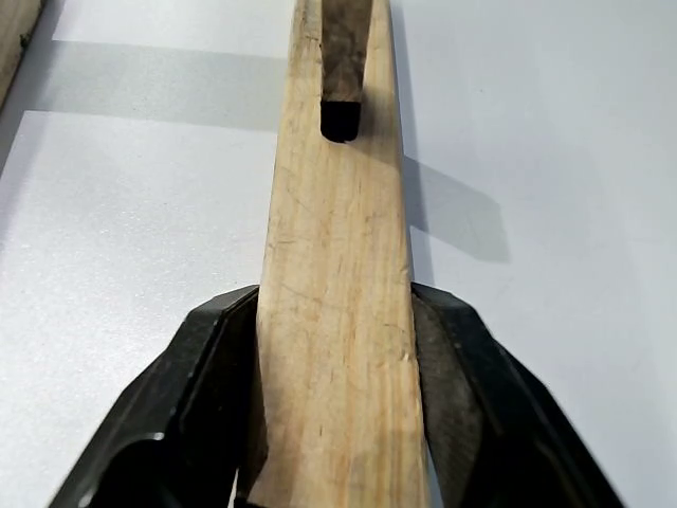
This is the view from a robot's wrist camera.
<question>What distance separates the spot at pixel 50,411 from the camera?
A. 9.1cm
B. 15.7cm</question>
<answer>A</answer>
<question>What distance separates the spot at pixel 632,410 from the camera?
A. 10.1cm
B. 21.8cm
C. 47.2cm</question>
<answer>A</answer>
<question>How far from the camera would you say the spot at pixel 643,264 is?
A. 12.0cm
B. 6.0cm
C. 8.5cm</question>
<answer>A</answer>
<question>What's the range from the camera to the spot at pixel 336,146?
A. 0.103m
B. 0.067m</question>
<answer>A</answer>
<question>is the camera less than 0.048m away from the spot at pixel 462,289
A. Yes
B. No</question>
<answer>B</answer>
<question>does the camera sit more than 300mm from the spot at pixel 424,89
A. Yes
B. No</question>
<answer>B</answer>
